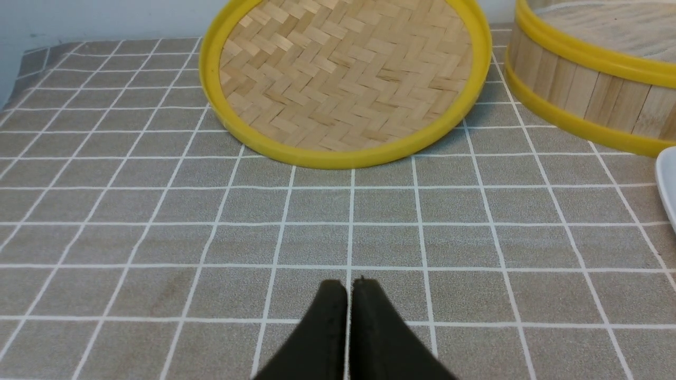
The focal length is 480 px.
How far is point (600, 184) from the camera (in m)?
0.33
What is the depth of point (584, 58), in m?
0.34
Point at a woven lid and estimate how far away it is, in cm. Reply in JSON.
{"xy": [346, 78], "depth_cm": 40.6}
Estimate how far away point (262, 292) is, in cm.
27.0
